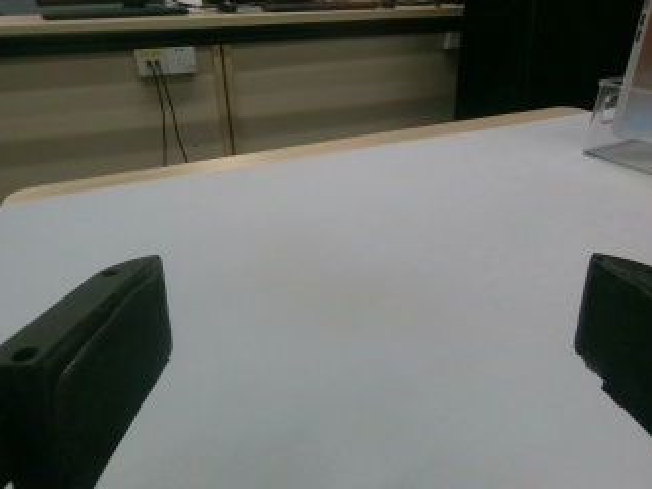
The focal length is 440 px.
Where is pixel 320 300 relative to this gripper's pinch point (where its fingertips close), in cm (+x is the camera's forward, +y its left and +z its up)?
(14.4, 1.3, -2.5)

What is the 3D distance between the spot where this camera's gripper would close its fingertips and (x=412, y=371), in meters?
0.115

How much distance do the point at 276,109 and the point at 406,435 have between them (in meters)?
1.509

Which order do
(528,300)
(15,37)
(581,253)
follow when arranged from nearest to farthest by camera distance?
1. (528,300)
2. (581,253)
3. (15,37)

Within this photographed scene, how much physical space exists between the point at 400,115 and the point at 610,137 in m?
1.454

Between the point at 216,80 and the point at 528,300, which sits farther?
the point at 216,80

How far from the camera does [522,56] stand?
1.319 meters

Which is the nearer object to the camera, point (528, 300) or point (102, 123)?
point (528, 300)

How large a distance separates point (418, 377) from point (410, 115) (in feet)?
5.827

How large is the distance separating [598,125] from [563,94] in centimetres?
95.0

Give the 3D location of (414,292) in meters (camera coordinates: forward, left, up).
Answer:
(0.262, -0.053, -0.028)

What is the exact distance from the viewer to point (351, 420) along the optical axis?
188mm

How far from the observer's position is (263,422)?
18.7cm

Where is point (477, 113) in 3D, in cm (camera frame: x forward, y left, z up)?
(150.5, -51.9, 44.9)

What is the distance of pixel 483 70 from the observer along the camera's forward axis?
1.439m

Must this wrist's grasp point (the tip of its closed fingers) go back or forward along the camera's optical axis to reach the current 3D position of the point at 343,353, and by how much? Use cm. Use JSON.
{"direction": "forward", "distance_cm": 10.8}

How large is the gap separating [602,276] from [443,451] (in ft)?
0.386

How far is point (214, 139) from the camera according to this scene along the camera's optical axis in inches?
59.42

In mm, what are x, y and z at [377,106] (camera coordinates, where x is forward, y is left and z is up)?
(1753, -206, 545)

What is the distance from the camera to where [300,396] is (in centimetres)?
19.9

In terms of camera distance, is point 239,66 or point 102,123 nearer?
point 102,123

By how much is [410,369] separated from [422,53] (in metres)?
1.755

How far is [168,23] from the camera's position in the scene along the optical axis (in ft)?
4.177

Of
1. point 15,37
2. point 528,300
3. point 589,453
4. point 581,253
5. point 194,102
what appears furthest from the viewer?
point 194,102

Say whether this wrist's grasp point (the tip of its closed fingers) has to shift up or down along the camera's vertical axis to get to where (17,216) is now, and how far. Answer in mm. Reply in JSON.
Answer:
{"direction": "up", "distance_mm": 29}

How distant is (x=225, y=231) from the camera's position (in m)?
0.327

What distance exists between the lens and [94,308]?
0.071m
